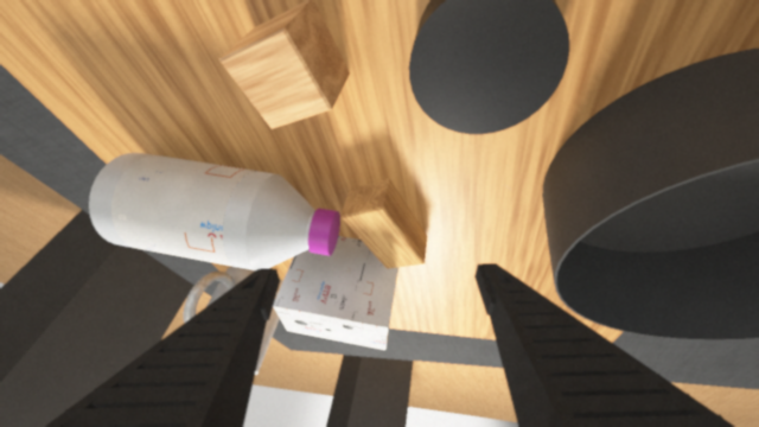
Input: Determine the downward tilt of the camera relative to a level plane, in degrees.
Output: 39
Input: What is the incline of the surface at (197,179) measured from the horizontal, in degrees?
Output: 90
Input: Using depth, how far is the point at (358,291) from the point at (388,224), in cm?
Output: 6.7
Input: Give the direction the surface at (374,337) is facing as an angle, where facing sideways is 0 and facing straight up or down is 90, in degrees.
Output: 90
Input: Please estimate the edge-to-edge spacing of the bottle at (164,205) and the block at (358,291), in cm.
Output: 1.9
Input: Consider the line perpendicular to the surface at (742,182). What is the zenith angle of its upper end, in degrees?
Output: 0
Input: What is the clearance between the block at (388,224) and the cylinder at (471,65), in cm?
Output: 6.5
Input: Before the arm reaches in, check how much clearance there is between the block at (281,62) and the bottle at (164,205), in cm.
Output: 5.0
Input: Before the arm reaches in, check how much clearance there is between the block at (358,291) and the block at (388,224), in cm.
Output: 0.5
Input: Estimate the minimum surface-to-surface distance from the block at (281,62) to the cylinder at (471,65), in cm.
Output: 3.4
